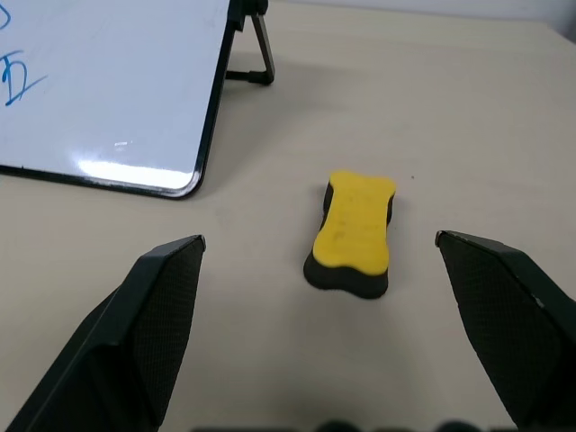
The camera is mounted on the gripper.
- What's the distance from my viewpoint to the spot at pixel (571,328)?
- 6.0 cm
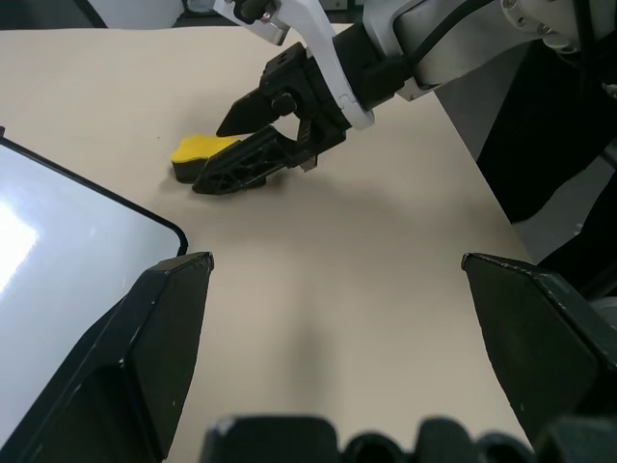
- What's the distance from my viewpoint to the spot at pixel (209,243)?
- 23.7 cm
